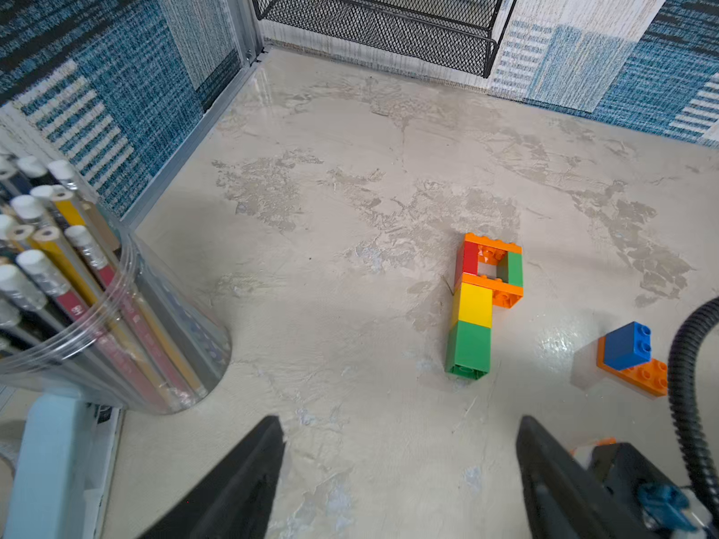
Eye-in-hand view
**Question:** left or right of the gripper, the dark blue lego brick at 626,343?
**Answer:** Right

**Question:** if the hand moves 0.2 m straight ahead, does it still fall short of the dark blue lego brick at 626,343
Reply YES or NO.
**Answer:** NO

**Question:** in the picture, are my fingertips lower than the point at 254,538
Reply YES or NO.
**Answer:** NO

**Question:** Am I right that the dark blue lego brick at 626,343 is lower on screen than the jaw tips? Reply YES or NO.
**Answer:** NO

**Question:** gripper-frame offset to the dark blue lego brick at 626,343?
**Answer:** 0.211 m right, 0.103 m down, 0.156 m forward

